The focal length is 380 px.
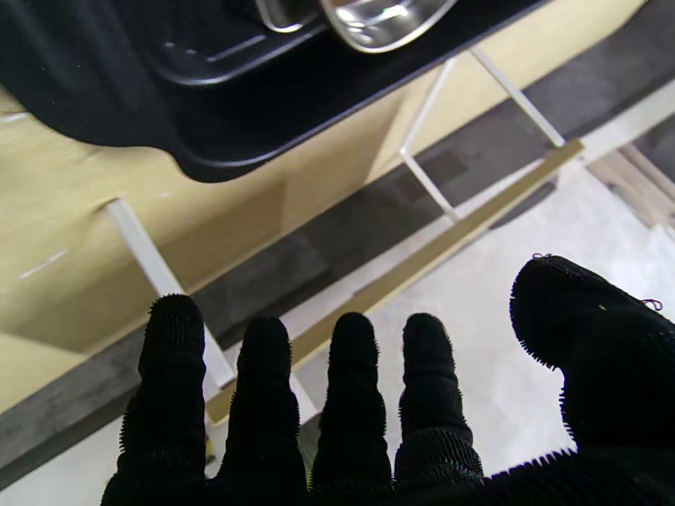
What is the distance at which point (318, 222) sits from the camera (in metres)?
0.558

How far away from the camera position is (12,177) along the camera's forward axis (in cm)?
21.0

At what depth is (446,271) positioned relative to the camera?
53.5cm

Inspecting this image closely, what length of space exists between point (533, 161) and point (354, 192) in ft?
0.975

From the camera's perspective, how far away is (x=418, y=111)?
0.477m

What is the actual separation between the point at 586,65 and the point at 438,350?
2.759ft

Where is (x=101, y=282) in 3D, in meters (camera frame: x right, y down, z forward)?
(-0.210, 0.026, 0.352)

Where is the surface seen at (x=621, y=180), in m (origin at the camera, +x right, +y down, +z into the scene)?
(0.495, -0.126, 0.642)

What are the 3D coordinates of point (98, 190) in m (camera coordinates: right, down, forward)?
(-0.154, -0.040, 0.257)

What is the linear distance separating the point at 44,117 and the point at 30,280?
0.218 metres

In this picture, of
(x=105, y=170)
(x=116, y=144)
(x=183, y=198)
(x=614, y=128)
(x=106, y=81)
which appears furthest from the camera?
(x=614, y=128)

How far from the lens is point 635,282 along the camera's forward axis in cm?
56.2

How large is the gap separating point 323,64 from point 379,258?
12.51 inches

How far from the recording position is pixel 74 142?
0.216 m

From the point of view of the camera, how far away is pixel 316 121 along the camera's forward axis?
0.243 m

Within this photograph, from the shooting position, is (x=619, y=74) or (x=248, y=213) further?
(x=619, y=74)

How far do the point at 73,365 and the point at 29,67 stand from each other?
1.495 feet

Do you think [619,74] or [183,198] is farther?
[619,74]

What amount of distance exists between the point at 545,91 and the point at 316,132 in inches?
25.38

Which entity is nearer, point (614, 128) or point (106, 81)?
point (106, 81)

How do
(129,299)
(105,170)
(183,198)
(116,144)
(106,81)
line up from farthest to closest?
1. (129,299)
2. (183,198)
3. (105,170)
4. (116,144)
5. (106,81)

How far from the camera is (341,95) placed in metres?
0.249

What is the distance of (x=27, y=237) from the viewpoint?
253mm
